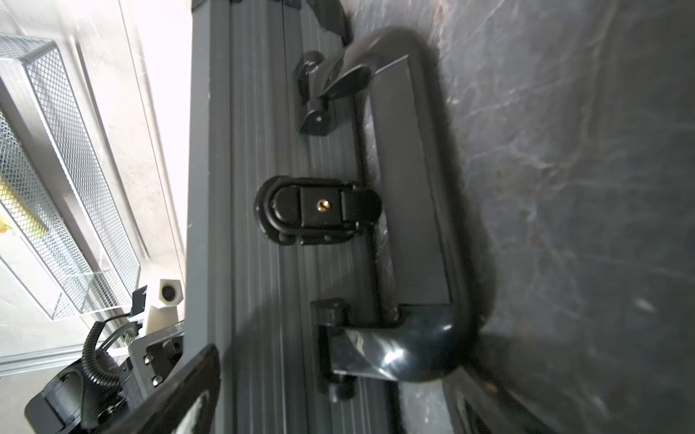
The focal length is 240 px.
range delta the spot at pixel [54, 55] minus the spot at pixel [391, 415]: 0.206 m
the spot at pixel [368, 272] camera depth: 0.127 m
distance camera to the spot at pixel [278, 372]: 0.099 m
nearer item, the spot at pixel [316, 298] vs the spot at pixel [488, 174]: the spot at pixel [488, 174]
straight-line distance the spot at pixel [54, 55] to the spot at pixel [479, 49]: 0.526 m
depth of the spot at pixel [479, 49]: 0.085 m
